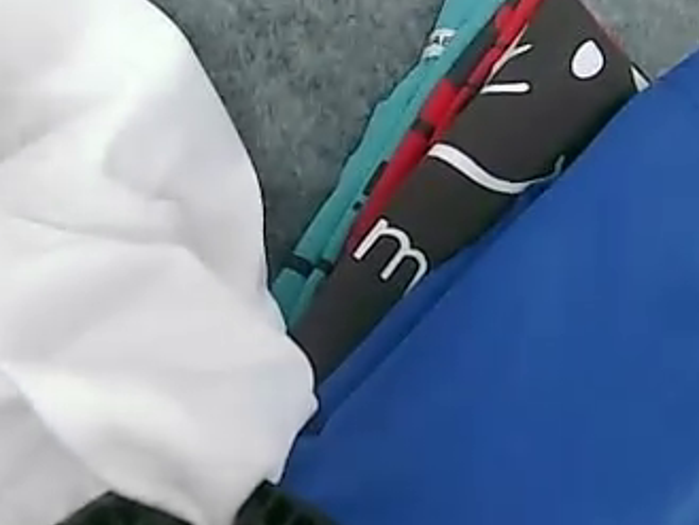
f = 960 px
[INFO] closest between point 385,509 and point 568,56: Point 385,509
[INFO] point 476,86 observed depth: 11.1 in
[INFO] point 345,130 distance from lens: 11.7 in
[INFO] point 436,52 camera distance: 11.9 in
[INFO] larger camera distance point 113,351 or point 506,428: Point 506,428
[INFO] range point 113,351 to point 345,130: 6.7 in
